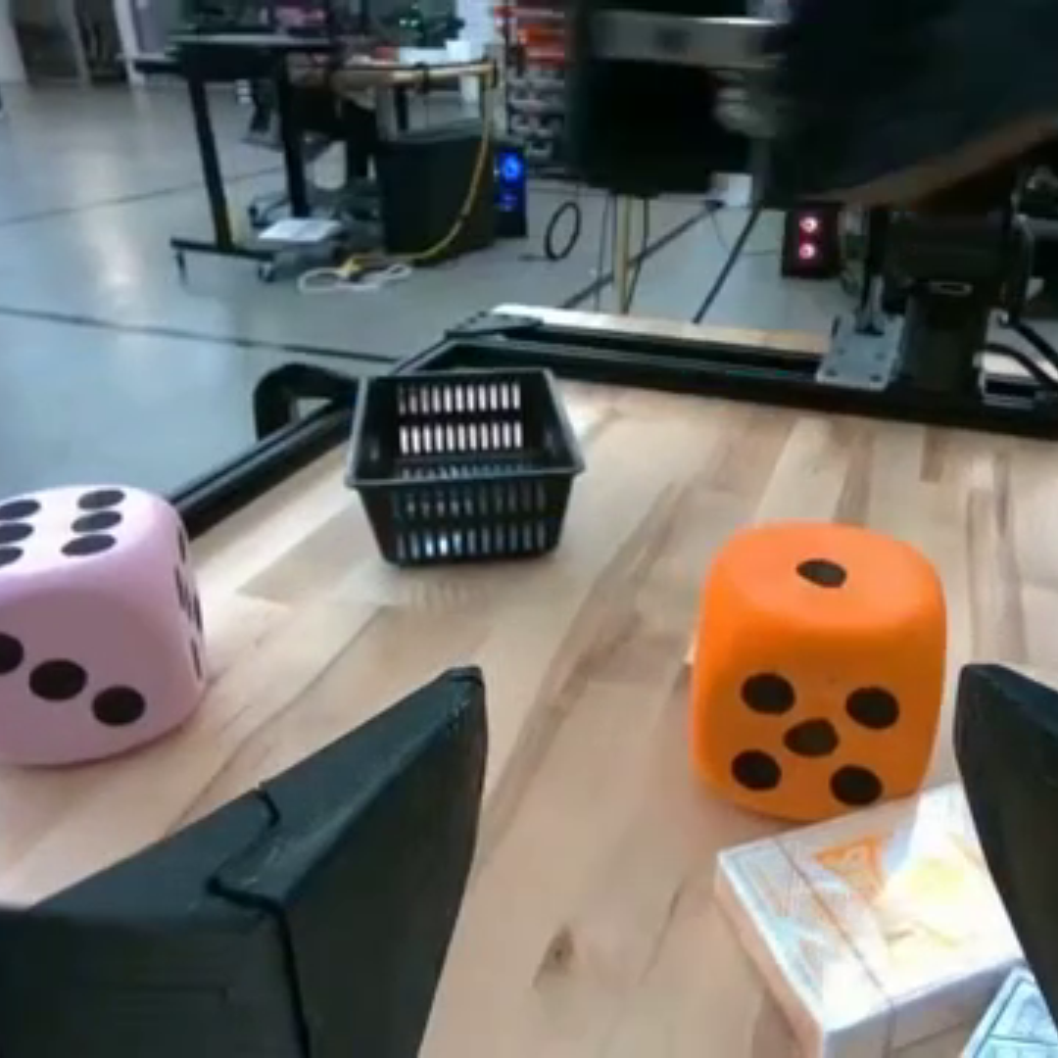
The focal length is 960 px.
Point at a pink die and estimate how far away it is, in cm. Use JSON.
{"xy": [57, 603], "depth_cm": 31.7}
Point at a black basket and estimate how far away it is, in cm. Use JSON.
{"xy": [442, 430], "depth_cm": 58.4}
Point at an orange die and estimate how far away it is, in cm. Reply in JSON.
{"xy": [821, 648], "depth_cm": 29.5}
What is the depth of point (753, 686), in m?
0.305
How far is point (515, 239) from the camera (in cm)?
498.7
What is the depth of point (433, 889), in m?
0.087
